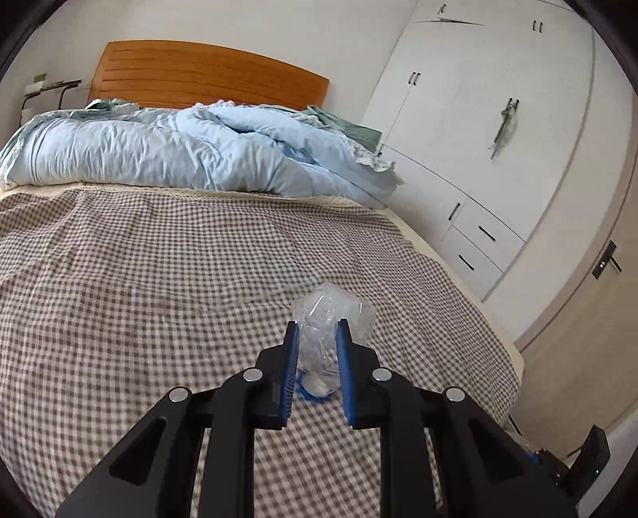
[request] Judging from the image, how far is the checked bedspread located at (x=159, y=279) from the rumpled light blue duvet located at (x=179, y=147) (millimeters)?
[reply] Roughly 388 millimeters.
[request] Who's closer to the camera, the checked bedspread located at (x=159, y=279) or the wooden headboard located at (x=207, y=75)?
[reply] The checked bedspread.
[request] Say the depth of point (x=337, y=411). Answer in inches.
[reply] Roughly 11.3 inches.
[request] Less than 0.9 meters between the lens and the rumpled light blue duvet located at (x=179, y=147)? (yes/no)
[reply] Yes.
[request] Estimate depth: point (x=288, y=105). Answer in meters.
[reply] Roughly 1.541 meters.
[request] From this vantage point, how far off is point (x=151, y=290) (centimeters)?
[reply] Roughly 31.1 centimeters.
